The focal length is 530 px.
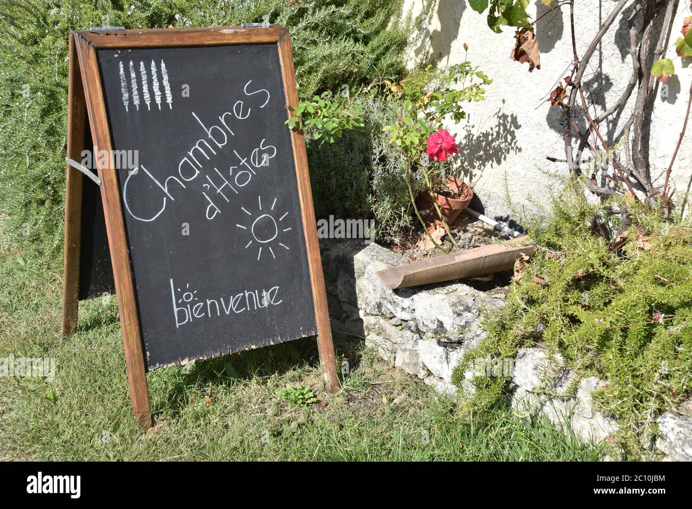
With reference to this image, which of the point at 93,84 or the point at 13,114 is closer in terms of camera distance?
the point at 93,84

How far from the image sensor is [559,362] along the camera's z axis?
209 centimetres

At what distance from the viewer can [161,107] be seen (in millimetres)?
2191

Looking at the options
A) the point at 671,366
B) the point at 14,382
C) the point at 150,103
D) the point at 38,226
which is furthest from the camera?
the point at 38,226

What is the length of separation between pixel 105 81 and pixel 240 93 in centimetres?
53

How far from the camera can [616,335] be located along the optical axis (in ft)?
6.44

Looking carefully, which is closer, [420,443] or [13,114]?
[420,443]

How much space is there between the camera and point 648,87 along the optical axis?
256cm

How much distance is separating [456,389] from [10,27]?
12.4 feet

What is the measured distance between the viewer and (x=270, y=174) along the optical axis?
239 cm

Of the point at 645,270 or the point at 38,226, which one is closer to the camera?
the point at 645,270

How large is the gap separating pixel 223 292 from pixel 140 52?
1038 millimetres

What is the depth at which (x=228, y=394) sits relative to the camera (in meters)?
2.52

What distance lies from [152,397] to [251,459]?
59 centimetres

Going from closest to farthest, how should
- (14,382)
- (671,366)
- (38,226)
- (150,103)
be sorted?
(671,366) < (150,103) < (14,382) < (38,226)

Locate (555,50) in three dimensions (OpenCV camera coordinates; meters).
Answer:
(1.13, -1.10, 2.89)

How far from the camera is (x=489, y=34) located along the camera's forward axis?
3297 millimetres

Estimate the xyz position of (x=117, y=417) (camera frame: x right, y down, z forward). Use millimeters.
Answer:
(-1000, 711, 2334)

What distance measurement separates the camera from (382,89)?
13.1 ft

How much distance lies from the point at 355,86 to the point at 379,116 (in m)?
0.72

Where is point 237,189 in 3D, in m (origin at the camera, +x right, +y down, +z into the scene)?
(-0.48, -0.28, 2.34)

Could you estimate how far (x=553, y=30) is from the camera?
2.88 metres

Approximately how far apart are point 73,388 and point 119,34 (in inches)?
62.8
